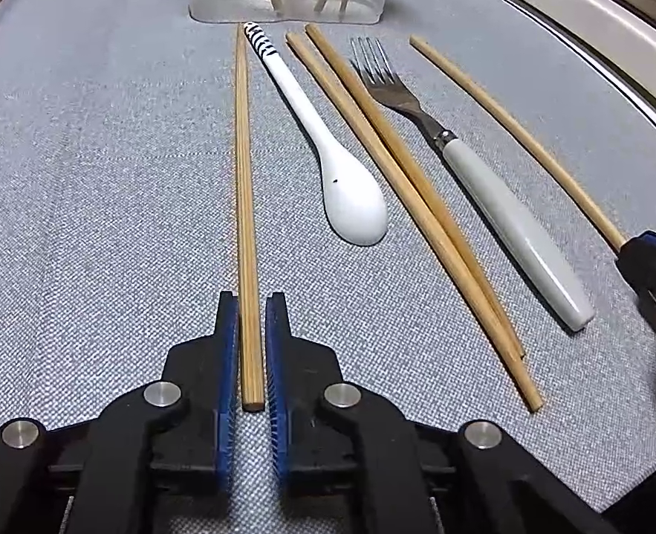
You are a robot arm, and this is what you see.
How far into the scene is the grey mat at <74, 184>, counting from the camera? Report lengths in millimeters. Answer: 153 mm.
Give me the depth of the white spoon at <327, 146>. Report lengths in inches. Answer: 6.9 in.
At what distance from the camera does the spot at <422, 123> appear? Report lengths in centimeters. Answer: 21.2 cm.
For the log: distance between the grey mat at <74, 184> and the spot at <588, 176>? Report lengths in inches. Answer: 9.8 in.
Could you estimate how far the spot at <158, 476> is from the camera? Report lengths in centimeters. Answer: 6.6 cm.
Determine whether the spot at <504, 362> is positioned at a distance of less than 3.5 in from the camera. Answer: No.
